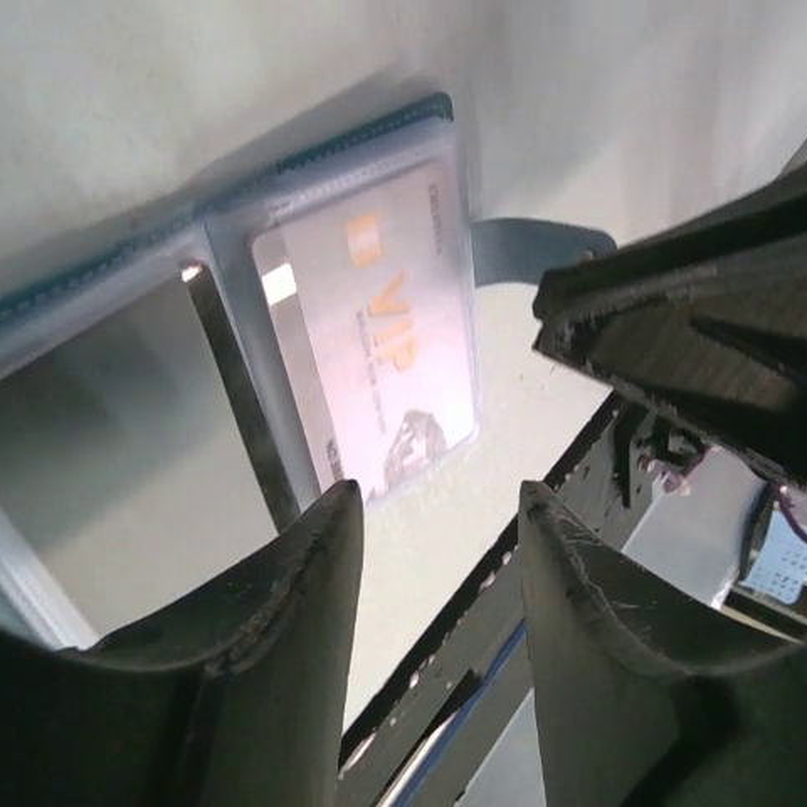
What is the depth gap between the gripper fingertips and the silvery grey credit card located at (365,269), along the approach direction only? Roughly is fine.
Approx. 5 cm.

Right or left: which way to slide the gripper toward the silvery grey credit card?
Left.

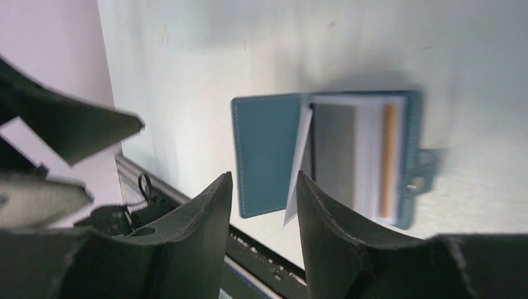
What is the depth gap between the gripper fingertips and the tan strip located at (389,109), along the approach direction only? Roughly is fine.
Approx. 5 cm.

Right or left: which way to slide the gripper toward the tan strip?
Right.

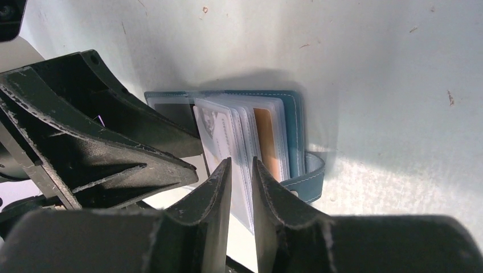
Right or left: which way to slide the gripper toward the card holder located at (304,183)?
Right.

